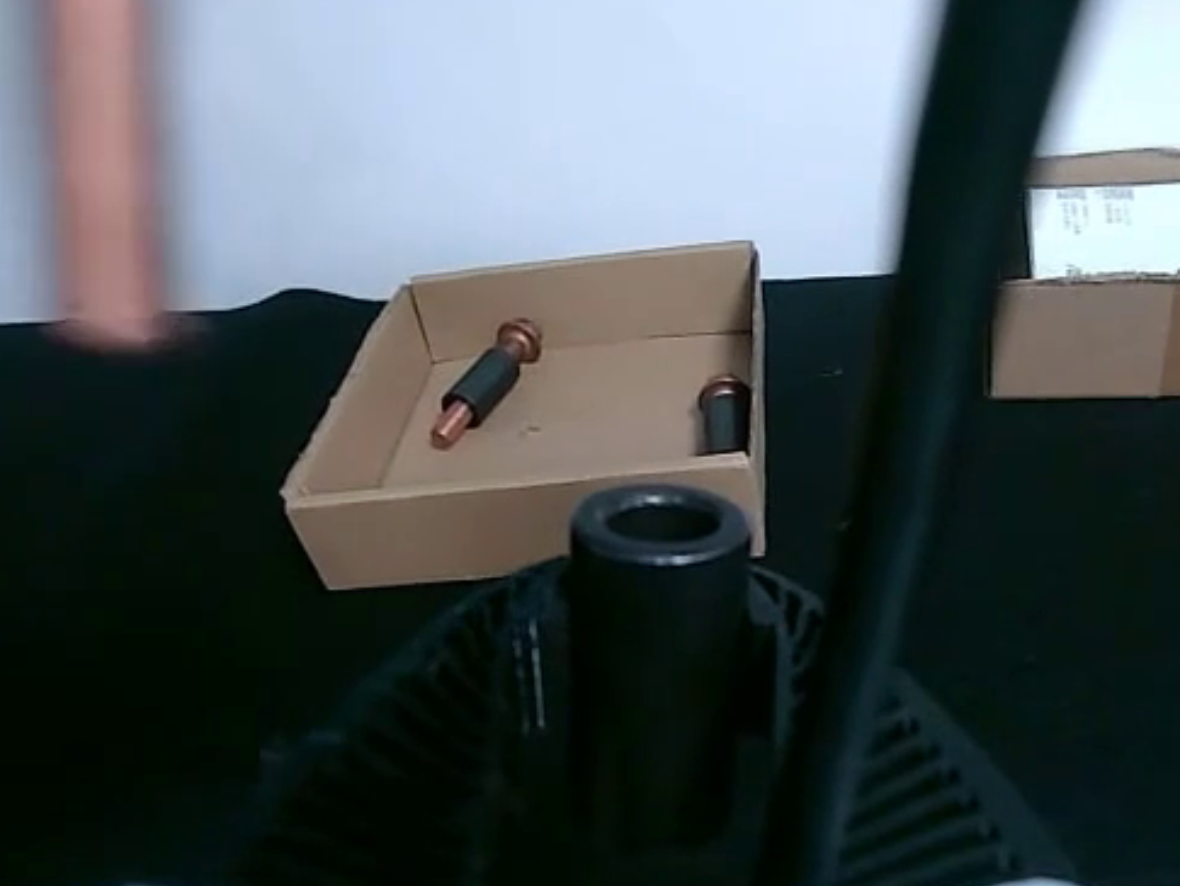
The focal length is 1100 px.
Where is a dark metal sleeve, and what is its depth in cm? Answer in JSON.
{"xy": [656, 591], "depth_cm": 10.7}
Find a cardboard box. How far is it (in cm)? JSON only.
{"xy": [387, 508], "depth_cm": 31.9}
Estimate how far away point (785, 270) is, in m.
0.496
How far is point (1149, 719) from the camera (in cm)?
28.2
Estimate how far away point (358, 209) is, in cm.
51.3
